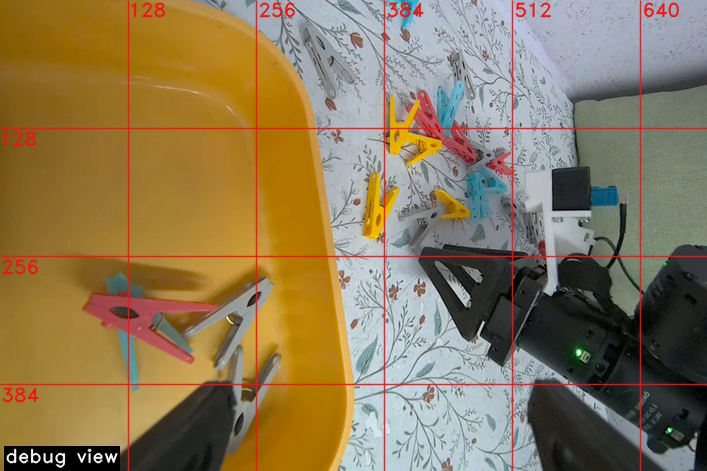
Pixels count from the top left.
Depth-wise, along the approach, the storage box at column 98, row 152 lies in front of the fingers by four inches.
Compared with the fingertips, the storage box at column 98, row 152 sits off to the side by six inches left.
